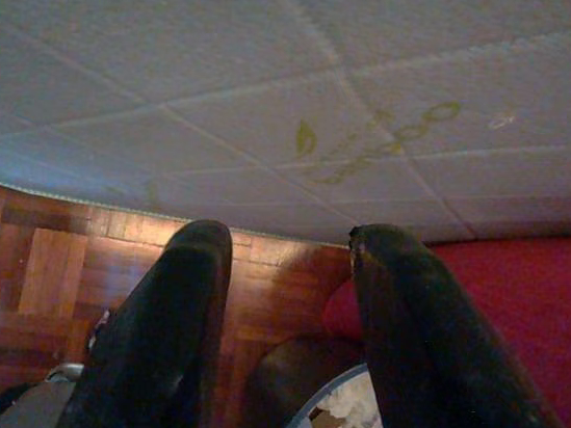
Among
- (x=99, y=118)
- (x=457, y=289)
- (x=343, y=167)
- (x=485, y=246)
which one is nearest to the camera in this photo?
(x=457, y=289)

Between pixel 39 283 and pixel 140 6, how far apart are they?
0.60m

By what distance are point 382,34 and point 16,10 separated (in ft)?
0.45

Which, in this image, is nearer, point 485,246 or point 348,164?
point 348,164

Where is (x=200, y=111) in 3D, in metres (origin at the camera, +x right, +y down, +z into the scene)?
(-0.047, -0.056, 0.228)

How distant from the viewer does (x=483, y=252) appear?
1.330ft

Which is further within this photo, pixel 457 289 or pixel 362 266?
pixel 362 266

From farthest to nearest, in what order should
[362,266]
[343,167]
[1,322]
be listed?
[1,322] → [343,167] → [362,266]

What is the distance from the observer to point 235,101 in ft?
0.69

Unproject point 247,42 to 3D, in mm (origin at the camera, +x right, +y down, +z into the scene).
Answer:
(-15, -67, 161)

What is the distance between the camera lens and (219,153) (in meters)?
0.29

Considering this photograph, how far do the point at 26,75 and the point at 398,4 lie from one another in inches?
7.27

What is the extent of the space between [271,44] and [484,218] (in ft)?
0.96

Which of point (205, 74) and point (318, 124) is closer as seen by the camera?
point (205, 74)

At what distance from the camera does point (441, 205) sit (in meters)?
0.35

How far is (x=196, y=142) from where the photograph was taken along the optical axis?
0.903 ft

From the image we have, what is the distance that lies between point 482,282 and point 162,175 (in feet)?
0.98

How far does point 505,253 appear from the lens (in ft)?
1.26

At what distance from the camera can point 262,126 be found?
23.8 centimetres

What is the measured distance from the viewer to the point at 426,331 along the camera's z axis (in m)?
0.06

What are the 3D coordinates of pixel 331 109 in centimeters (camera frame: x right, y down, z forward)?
(2.3, -5.3, 21.0)

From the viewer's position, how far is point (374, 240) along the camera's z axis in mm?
90

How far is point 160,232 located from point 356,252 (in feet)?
1.97
